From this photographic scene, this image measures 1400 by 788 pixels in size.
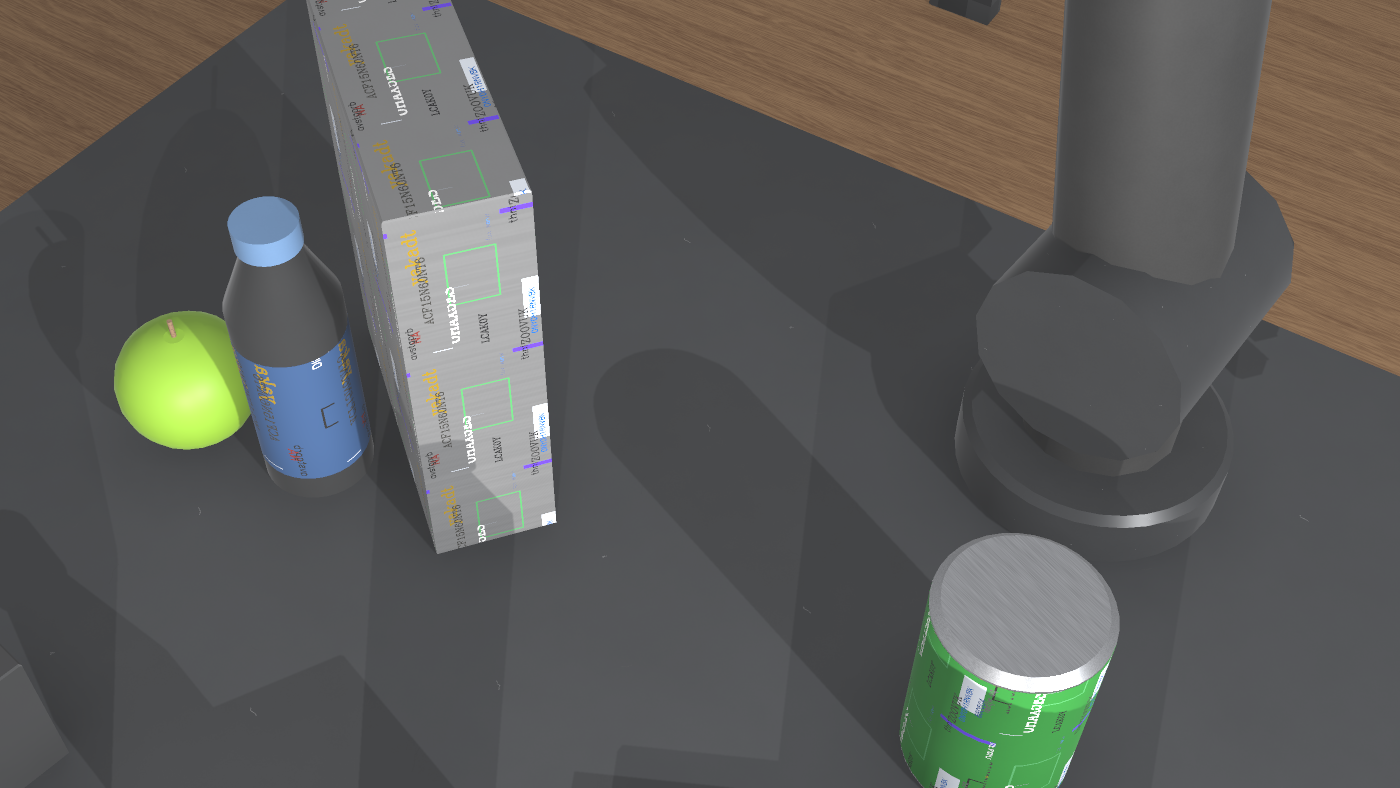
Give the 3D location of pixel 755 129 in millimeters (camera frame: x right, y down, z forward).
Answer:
(33, -159, 992)

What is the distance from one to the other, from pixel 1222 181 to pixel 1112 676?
231 mm

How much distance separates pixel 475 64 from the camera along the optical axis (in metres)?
0.684

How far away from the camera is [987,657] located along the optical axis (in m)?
0.623

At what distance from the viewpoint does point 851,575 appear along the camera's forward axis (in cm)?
78.0

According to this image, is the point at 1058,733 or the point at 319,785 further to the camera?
the point at 319,785

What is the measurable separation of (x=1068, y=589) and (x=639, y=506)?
237mm

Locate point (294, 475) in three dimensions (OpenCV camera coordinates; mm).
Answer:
(-195, 39, 791)

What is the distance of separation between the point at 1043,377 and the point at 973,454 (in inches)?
3.00

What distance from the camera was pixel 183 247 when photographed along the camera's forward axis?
3.003 ft

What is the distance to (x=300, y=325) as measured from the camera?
28.33 inches

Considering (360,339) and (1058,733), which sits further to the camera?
(360,339)

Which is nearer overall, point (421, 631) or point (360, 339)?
point (421, 631)

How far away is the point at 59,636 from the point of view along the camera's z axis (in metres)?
0.748

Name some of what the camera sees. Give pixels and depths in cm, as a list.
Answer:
- box (442, 261): 64.6 cm
- can (1006, 664): 62.1 cm

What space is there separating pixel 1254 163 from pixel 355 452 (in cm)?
193.4

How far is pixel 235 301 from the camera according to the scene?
28.29 inches

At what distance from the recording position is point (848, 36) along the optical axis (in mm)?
2601
